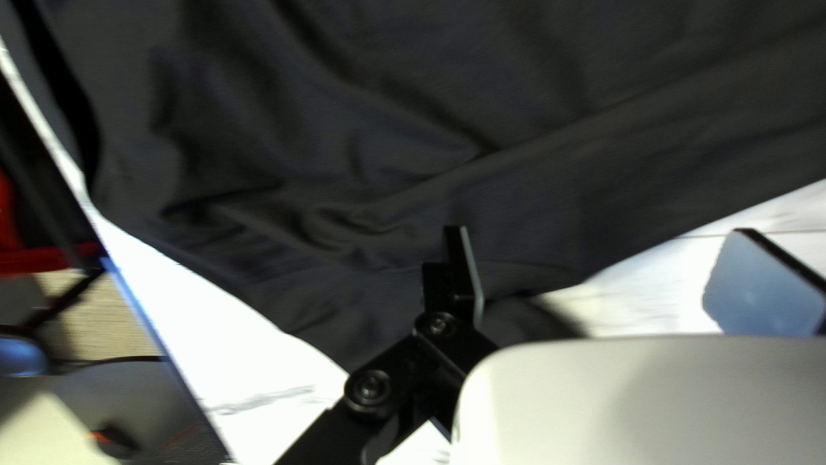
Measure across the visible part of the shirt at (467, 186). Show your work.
Actual size ≈ 37.5 cm
Opposite edges: (92, 186), (802, 186)
Size in pixels = 802 − 92 = 710 px
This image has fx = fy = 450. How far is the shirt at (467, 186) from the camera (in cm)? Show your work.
Distance from the camera = focal length × actual size ÷ size in pixels = 450 × 37.5 ÷ 710 = 23.8 cm
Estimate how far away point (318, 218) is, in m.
0.279
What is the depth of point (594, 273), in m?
0.255
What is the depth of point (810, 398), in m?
0.068
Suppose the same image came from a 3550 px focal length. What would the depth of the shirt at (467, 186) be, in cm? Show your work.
Distance from the camera = focal length × actual size ÷ size in pixels = 3550 × 37.5 ÷ 710 = 187.5 cm
